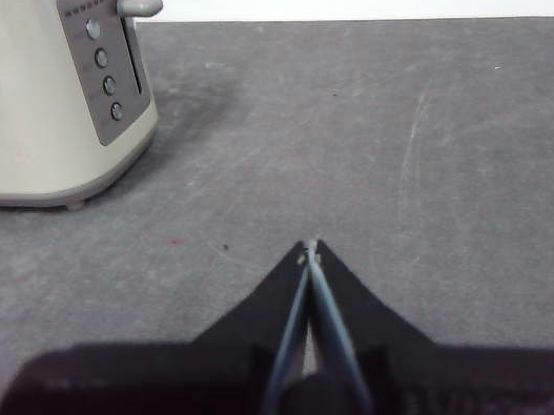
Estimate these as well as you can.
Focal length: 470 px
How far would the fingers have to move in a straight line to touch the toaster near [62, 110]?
Around 262 mm.
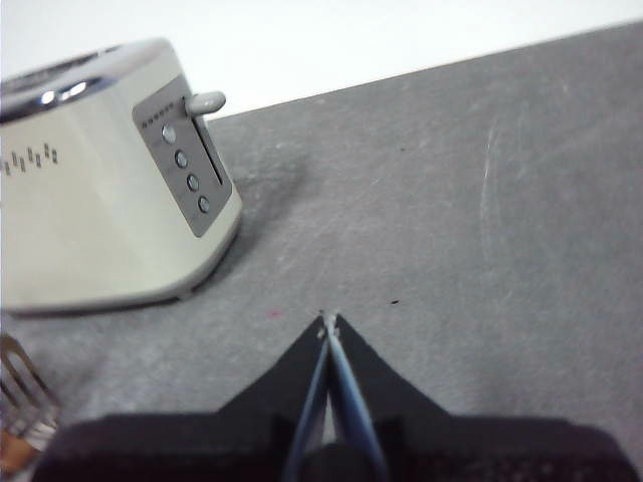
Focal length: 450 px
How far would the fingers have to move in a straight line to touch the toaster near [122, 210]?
Around 254 mm.
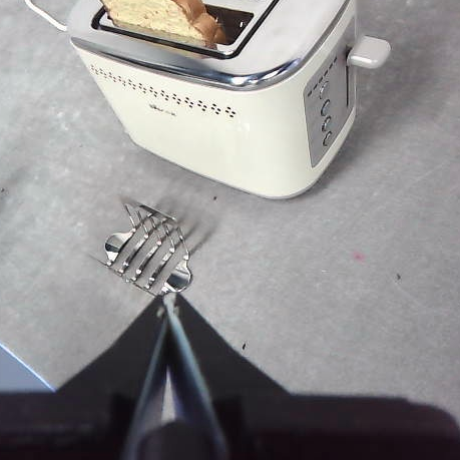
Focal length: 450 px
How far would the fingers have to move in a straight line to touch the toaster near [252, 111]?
Around 256 mm.
